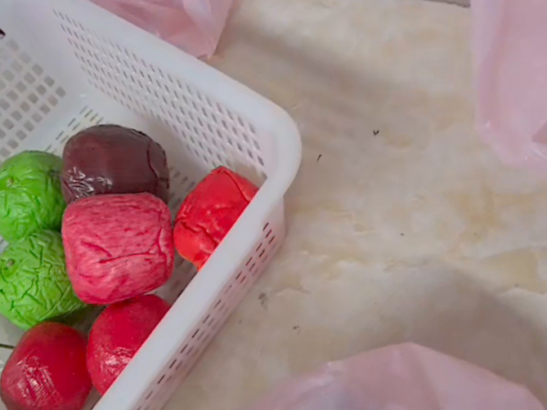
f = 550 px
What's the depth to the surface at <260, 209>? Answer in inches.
approximately 11.8 in
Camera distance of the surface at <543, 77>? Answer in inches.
approximately 12.1 in
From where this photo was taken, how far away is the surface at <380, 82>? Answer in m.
approximately 0.448 m
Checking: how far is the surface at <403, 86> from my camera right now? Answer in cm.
approximately 43.8 cm
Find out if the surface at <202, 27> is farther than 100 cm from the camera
no
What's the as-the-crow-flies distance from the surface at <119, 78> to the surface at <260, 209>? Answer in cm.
approximately 23.1 cm
